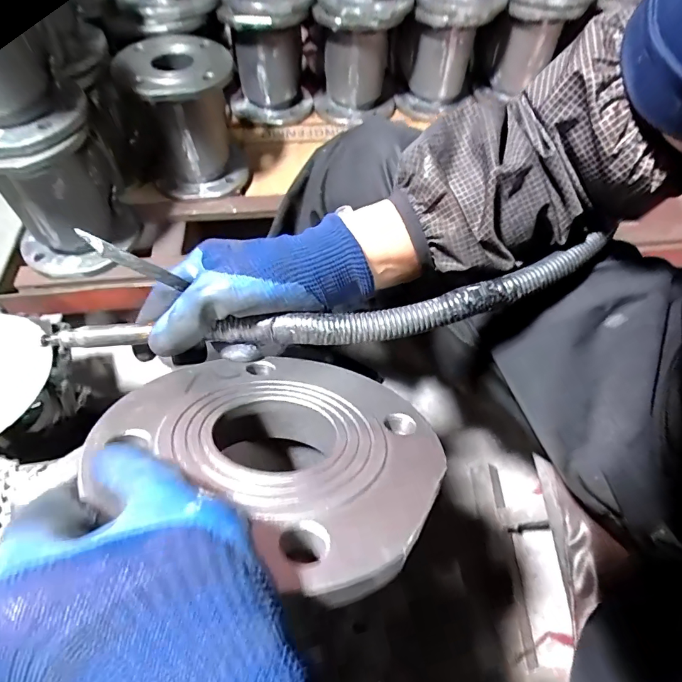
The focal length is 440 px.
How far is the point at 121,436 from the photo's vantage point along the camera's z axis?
218 mm

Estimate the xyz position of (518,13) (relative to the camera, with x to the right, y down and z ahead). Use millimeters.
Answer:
(338, -624, 830)

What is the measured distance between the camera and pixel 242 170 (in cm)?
84.0

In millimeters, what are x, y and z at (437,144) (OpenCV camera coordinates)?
(64, -130, 288)

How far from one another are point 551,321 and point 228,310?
0.237 m

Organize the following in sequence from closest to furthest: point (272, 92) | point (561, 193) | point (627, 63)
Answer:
point (627, 63)
point (561, 193)
point (272, 92)

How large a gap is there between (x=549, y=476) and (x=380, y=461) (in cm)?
26.9

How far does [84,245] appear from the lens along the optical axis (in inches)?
26.29

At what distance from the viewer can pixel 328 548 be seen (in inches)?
6.70

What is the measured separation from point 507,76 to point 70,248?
917 millimetres

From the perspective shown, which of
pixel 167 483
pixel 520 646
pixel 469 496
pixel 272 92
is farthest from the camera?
pixel 272 92

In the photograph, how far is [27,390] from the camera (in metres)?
0.519

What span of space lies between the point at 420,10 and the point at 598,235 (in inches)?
27.86

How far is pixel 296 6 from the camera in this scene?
0.767 metres

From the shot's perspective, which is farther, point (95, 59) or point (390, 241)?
point (95, 59)

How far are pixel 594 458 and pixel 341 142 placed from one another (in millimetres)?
324

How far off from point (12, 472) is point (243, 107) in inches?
33.41

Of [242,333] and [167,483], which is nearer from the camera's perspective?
[167,483]

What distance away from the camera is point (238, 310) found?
0.898ft

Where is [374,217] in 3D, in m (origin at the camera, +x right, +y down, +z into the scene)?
(0.023, -0.084, 0.296)

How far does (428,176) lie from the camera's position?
0.907ft

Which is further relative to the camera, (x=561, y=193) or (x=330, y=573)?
(x=561, y=193)

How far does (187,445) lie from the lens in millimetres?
212
